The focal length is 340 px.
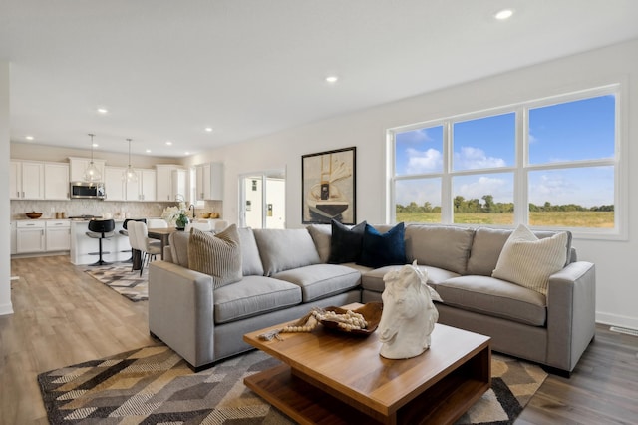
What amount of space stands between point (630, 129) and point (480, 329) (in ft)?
7.50

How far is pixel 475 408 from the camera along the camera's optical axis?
1829 millimetres

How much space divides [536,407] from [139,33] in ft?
12.6

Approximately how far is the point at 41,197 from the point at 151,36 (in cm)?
668

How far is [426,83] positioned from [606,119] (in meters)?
1.77

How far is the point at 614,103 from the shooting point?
3.21m

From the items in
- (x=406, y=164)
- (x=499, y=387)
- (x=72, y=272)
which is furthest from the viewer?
(x=72, y=272)

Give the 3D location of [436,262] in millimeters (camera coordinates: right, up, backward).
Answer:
(1152, -495, -3389)

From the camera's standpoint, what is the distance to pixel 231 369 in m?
2.26

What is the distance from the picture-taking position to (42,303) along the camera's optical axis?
380cm

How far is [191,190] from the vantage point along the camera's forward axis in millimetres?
9211

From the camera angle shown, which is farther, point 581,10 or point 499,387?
point 581,10

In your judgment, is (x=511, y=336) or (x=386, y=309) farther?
(x=511, y=336)

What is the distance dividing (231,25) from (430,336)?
270cm

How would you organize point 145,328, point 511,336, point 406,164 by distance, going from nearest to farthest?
point 511,336
point 145,328
point 406,164

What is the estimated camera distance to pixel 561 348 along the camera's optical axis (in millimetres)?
2186

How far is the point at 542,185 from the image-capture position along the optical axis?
11.9 feet

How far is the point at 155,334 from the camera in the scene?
9.14 feet

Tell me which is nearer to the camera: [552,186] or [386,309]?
[386,309]

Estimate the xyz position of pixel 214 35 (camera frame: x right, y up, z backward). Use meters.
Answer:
(-0.89, 1.51, -2.94)

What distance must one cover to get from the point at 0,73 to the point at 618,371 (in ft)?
19.0

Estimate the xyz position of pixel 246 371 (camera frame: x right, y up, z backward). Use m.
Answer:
(-0.47, -1.03, -2.23)

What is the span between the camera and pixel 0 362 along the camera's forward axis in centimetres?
235
